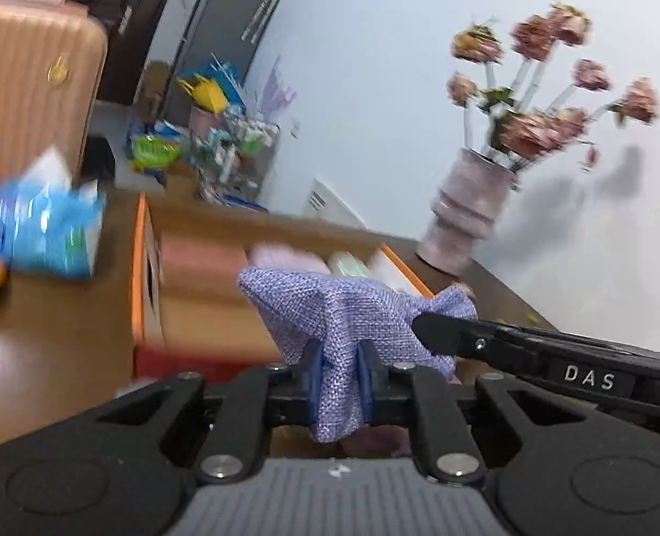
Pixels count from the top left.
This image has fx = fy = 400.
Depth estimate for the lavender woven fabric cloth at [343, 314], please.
Roughly 158 mm

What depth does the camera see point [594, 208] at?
Roughly 714 mm

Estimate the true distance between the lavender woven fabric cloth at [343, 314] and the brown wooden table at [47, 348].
Roughly 259 mm

